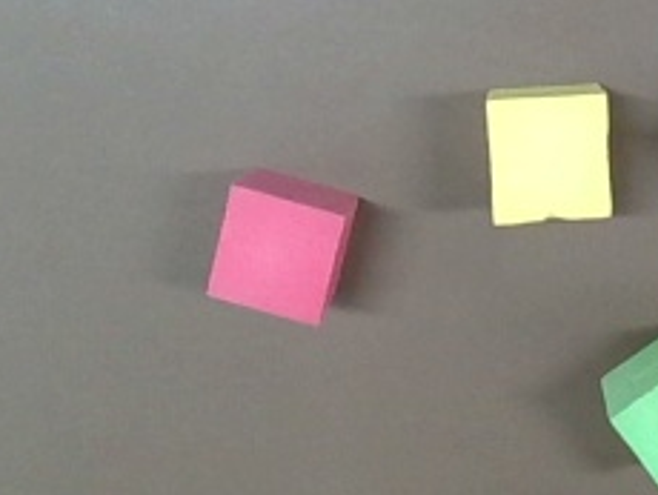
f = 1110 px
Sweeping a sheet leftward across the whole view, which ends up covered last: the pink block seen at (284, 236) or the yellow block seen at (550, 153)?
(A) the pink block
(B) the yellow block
A
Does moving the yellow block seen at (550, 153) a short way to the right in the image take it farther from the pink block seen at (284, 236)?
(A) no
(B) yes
B
